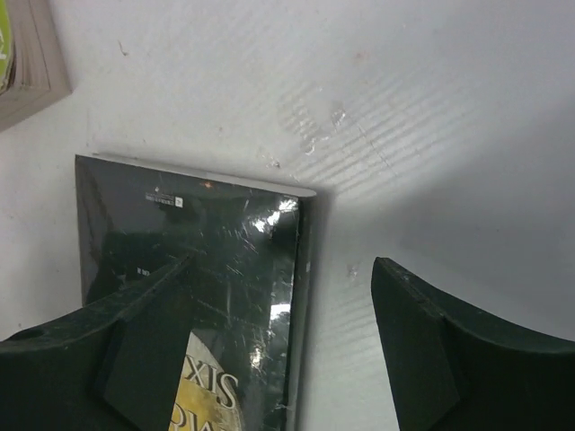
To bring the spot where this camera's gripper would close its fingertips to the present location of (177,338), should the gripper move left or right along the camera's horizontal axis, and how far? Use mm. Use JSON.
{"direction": "left", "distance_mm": 33}

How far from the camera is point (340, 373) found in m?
0.188

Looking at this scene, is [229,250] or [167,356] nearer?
[167,356]

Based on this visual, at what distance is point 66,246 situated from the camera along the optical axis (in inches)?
10.88

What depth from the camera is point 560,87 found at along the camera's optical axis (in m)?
0.128

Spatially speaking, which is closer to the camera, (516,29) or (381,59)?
(516,29)

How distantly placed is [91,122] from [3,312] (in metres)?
0.216

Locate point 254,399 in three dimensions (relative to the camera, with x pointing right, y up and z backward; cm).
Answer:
(-1.6, -9.1, -19.3)

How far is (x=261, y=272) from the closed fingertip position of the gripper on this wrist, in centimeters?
3.0

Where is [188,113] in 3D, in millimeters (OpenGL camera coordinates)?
(-52, 53, -203)

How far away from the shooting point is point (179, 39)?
19.8cm

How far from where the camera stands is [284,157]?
18.2cm

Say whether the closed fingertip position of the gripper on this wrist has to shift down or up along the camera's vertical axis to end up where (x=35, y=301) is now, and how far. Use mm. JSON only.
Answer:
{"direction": "down", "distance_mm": 50}

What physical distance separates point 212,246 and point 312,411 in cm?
10.0

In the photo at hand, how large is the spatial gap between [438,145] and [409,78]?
2.8 cm

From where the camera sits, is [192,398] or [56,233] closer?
[192,398]

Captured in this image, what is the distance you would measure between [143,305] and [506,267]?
0.128 metres

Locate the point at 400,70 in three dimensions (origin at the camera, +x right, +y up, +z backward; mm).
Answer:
(44, 57, -151)

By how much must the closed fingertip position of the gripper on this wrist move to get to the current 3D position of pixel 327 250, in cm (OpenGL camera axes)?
(2.0, 0.2, -3.0)

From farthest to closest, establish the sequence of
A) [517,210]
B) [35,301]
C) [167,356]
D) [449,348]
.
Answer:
[35,301] → [517,210] → [167,356] → [449,348]

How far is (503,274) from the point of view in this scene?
146 millimetres

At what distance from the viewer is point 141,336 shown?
0.092m

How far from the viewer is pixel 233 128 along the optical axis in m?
0.192

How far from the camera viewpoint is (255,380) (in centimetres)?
19.0

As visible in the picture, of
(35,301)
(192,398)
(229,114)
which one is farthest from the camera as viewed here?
(35,301)

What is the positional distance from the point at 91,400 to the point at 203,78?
16.2cm

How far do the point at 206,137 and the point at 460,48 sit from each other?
123 millimetres
